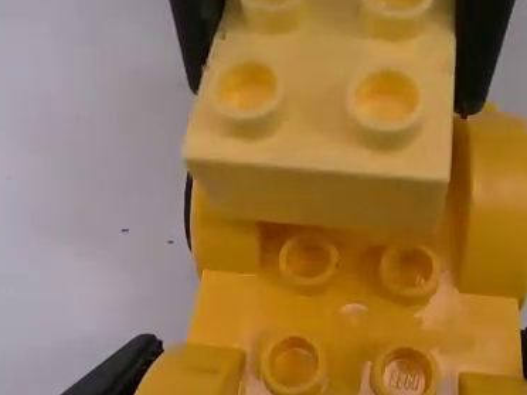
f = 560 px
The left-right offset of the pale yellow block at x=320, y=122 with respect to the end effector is 0.2 centimeters to the left.
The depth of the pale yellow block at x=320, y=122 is 6.7 centimeters.
